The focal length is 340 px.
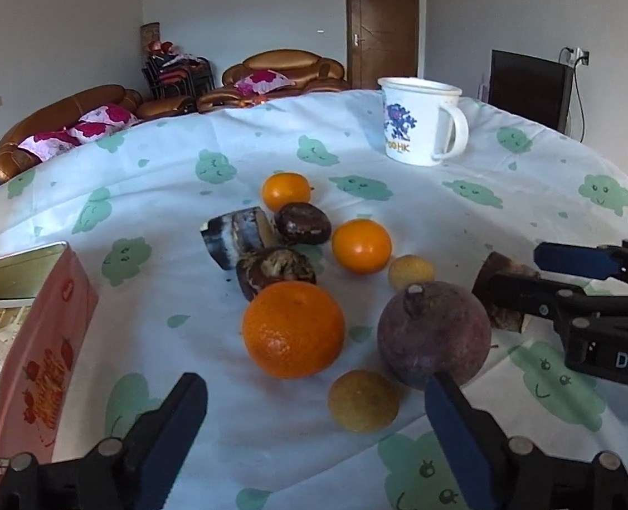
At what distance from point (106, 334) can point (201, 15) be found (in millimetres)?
4579

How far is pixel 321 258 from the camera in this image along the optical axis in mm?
229

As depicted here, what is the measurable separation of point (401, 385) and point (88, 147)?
1.382 ft

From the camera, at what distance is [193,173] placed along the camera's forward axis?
0.363m

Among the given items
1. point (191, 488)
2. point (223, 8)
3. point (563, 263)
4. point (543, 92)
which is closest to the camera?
point (191, 488)

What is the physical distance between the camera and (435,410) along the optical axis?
0.093m

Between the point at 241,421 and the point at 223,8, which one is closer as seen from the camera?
the point at 241,421

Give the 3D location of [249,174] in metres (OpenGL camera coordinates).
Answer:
(-0.069, 0.087, -0.357)

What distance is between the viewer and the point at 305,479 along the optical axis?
0.111 m

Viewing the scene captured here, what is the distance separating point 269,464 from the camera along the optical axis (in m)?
0.116

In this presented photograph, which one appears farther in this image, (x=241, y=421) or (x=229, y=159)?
(x=229, y=159)

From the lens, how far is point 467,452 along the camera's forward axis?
6.8 centimetres

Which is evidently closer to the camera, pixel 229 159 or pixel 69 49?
pixel 229 159

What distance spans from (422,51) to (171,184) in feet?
14.228

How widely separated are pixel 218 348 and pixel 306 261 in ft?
0.225

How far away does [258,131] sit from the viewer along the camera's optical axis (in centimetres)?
39.6

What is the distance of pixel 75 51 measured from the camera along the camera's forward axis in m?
2.291

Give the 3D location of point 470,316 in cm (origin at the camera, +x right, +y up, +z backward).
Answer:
(6.2, -2.3, -12.3)

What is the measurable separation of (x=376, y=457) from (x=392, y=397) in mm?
26

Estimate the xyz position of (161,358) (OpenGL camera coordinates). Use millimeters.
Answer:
(-81, -53, -162)

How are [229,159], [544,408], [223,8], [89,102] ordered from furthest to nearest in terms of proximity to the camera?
[223,8] → [89,102] → [229,159] → [544,408]

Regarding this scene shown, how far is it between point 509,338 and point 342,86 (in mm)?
3536

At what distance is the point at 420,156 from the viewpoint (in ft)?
1.215
